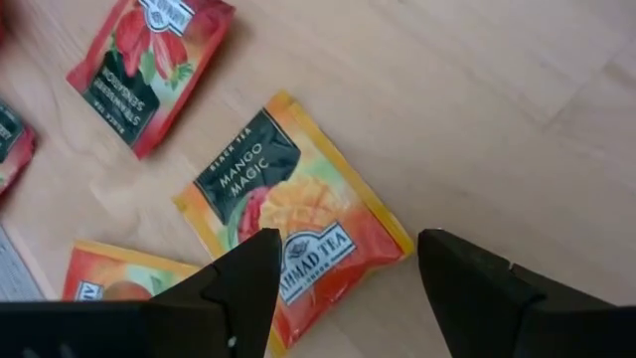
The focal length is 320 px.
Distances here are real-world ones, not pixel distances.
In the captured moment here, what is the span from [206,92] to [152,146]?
0.109 feet

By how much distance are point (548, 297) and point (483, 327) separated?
1.7 centimetres

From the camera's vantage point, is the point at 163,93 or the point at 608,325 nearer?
the point at 608,325

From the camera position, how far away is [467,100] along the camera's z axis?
0.344ft

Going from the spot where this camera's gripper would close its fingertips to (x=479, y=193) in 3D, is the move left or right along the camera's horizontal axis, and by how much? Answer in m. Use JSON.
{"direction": "right", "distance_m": 0.039}

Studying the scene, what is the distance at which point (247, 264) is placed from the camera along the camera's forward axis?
0.075 m

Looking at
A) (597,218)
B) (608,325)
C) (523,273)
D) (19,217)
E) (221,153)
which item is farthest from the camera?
(19,217)

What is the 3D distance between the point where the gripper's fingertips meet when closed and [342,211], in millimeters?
10

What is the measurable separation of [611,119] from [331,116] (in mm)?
85

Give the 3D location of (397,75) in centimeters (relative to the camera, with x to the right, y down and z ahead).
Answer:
(2.6, -3.7, 11.3)

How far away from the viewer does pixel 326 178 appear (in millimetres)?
117

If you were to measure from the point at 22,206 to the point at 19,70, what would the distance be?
76 millimetres

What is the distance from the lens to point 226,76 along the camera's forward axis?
0.441 ft

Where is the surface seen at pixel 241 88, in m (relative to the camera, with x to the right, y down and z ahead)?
(-0.033, -0.038, 0.132)

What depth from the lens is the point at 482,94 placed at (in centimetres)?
10.4

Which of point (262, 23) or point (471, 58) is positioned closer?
point (471, 58)

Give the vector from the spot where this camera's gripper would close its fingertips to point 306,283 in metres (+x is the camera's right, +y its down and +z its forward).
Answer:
(-0.016, 0.017, 0.003)

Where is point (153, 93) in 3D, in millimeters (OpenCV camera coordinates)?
(-74, -38, 140)

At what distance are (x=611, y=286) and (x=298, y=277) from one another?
3.64 inches

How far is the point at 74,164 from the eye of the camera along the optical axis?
0.513 feet

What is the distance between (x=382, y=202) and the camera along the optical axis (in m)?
0.110

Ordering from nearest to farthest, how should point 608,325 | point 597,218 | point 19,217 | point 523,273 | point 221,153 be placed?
1. point 608,325
2. point 523,273
3. point 597,218
4. point 221,153
5. point 19,217

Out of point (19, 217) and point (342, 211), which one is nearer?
point (342, 211)

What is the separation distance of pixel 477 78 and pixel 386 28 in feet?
0.121

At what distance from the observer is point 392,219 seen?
0.108 metres

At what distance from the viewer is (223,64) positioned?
0.136 m

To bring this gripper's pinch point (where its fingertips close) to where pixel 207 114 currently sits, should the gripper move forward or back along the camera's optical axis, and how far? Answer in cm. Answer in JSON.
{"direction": "forward", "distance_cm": 2.6}
